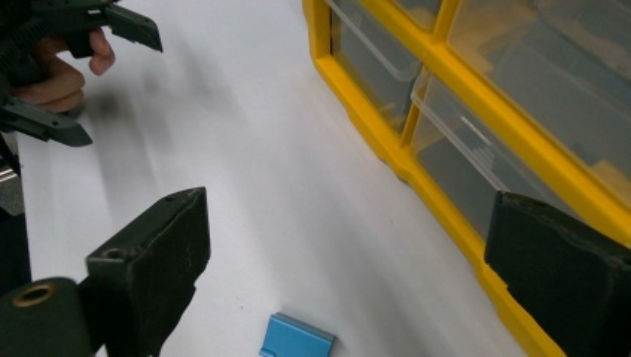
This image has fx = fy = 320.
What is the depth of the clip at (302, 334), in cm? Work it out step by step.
Real size ≈ 4.2 cm
Edges: (265, 334), (331, 334)
Apparent size = 331 - 265 = 66 px
Distance = focal length · real size / apparent size = 320 · 4.2 / 66 = 20.4 cm
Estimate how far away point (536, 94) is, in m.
0.132
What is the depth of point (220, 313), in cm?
22.5
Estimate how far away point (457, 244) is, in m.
0.226
